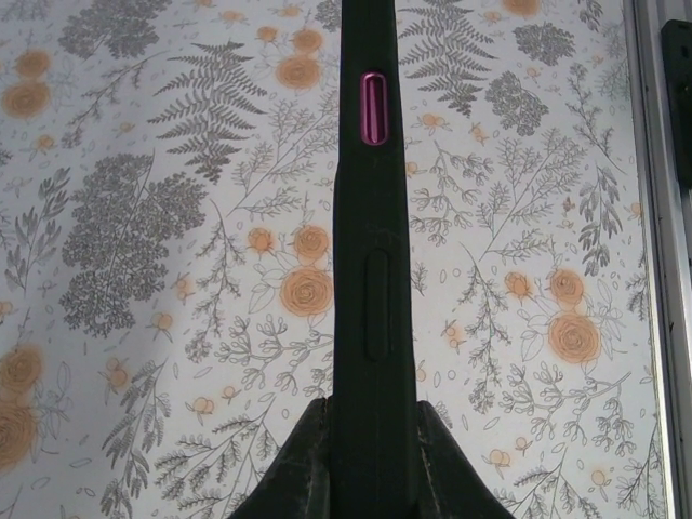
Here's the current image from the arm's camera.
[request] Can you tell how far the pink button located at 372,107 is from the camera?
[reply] Approximately 8.9 centimetres.
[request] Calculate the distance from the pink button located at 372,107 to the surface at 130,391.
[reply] Straight line: 30.3 centimetres.
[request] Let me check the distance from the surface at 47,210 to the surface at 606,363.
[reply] ~44.5 centimetres
